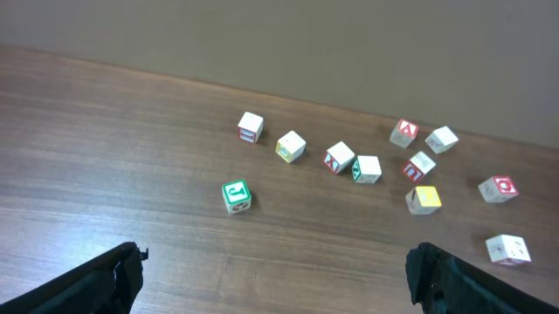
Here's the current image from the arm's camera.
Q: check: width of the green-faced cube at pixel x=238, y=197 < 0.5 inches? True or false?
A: False
